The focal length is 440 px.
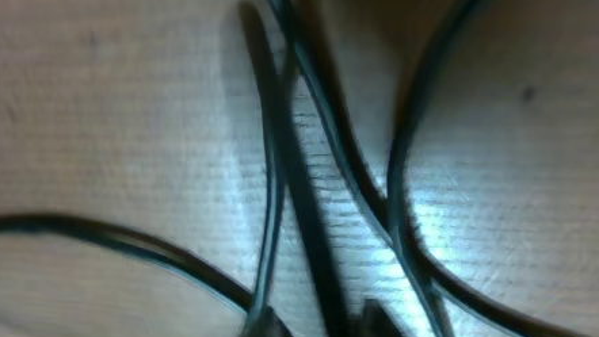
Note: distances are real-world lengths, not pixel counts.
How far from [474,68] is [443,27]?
0.038ft

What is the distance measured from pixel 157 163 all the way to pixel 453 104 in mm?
81

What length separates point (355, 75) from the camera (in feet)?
0.342

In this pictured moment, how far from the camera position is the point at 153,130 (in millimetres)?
122

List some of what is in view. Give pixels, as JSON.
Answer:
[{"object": "black strand", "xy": [273, 202]}]

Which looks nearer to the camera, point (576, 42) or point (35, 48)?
point (576, 42)

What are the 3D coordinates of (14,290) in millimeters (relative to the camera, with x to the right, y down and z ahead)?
(-108, 46, 167)

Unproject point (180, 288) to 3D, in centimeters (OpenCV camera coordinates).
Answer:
(-4.0, 4.1, 14.8)

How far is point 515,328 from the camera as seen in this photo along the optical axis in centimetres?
12.7

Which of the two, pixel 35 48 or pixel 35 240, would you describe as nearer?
pixel 35 48

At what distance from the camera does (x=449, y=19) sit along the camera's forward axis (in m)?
0.095

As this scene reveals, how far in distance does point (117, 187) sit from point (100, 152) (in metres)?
0.012

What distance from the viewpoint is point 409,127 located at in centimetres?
10.7

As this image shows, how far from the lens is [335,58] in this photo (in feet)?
0.339

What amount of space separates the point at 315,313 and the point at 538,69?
9.5 centimetres

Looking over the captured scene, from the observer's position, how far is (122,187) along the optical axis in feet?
0.438

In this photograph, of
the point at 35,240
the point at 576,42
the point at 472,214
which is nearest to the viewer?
the point at 576,42

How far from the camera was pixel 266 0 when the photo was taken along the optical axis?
3.97 inches
